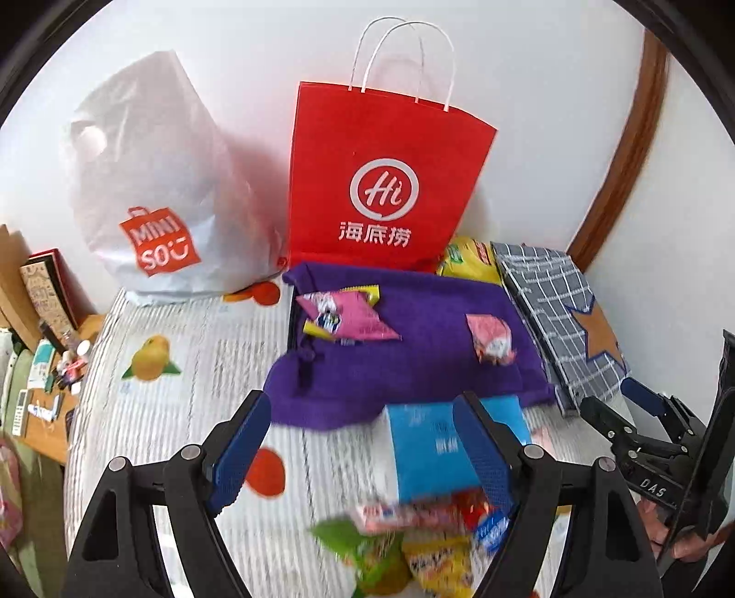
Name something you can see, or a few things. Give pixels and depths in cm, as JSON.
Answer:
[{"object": "red paper bag", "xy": [381, 180], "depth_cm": 30.2}, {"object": "bed", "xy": [193, 414], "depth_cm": 24.7}, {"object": "white plastic bag", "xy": [155, 193], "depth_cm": 20.2}]

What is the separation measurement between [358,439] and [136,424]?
0.246 metres

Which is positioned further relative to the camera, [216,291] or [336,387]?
[216,291]

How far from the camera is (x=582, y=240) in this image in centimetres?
53.8

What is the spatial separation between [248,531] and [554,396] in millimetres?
424

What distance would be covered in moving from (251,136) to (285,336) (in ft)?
0.963

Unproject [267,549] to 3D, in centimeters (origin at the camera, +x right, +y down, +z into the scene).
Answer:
(-8.5, 20.3, 17.9)

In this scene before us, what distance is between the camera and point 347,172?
290 mm

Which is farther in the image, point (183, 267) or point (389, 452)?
point (183, 267)

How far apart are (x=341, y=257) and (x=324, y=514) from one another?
1.035 feet

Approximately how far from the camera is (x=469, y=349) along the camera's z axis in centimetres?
37.2

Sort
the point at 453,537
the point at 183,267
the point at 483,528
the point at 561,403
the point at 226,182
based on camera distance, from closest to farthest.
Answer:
the point at 483,528 → the point at 453,537 → the point at 226,182 → the point at 183,267 → the point at 561,403

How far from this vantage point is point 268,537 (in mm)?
187

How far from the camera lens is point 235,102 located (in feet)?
0.910

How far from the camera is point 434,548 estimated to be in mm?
191

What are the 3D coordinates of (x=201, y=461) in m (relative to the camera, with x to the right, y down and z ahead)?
(-0.048, 0.042, 0.066)

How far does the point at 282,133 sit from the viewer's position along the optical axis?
1.087ft

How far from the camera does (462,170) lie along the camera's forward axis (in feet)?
0.959
